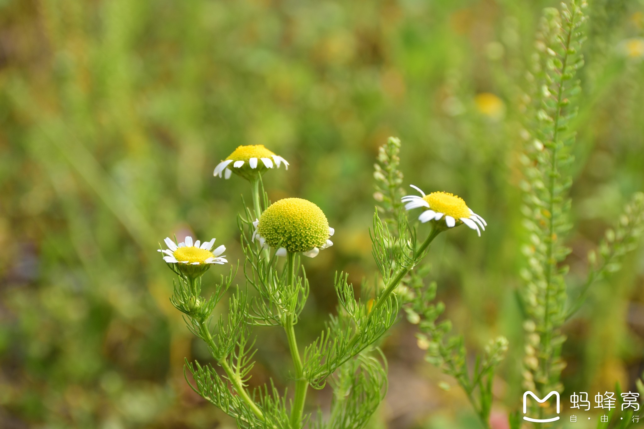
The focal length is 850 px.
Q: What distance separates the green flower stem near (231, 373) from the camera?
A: About 18.2 cm.
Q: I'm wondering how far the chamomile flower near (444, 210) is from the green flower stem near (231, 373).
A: About 5.7 cm.
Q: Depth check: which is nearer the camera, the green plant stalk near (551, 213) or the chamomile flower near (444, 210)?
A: The chamomile flower.
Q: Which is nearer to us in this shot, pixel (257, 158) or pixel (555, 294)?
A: Pixel (257, 158).
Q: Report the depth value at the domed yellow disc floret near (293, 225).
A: About 17.2 cm.
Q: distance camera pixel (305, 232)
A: About 17.4 cm.
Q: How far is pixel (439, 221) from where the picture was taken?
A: About 17.5 cm.
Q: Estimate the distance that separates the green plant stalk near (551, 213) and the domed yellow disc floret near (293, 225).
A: About 7.7 cm.
